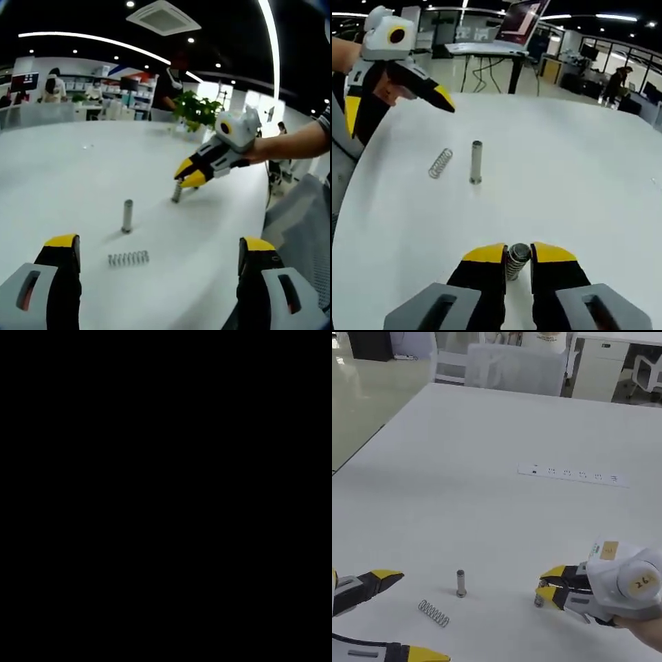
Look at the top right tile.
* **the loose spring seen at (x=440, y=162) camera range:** 247 millimetres.
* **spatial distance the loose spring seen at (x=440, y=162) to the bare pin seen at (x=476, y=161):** 67 millimetres.
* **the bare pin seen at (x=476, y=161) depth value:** 213 millimetres.
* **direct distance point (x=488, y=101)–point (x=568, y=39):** 6016 millimetres.
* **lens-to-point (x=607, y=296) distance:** 42 millimetres.
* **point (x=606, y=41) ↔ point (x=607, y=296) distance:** 6383 millimetres.
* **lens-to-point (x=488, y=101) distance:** 493 millimetres.
